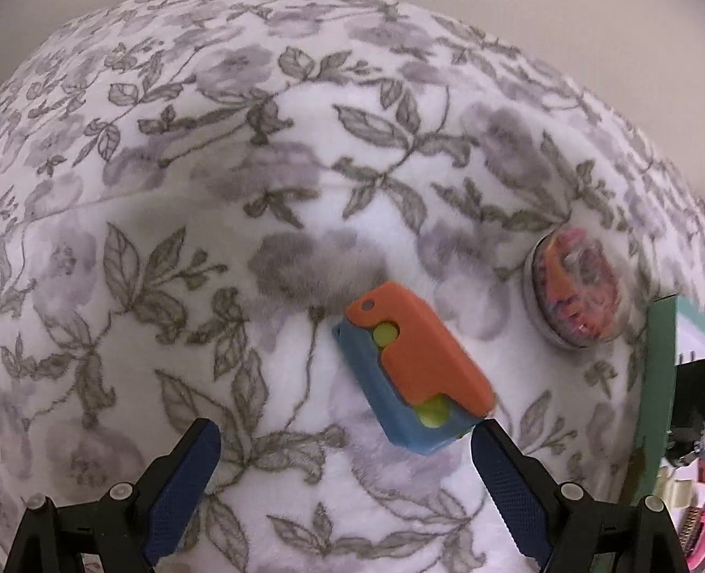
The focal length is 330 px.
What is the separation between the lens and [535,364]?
0.526 ft

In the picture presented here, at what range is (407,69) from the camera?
219 mm

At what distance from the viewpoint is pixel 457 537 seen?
129 millimetres

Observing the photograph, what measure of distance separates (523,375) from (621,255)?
0.138 metres

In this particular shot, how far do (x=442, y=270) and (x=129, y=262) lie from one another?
169 millimetres

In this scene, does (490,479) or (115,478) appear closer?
(490,479)

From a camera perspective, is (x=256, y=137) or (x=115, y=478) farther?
(x=256, y=137)

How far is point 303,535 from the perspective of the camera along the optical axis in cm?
12.4

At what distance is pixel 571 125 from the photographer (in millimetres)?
227

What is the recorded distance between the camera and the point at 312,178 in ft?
0.573

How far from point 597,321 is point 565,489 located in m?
0.121

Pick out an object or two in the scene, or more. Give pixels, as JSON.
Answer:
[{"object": "tray", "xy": [658, 393]}]

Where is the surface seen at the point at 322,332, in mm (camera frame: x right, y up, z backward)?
(-14, -22, -154)

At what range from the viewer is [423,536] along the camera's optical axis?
0.128 m

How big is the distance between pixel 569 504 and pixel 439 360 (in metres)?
0.072

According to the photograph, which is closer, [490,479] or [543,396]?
[490,479]

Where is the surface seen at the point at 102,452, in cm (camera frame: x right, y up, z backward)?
(-13.2, -8.2, -12.3)

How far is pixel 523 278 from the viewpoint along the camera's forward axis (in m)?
0.172
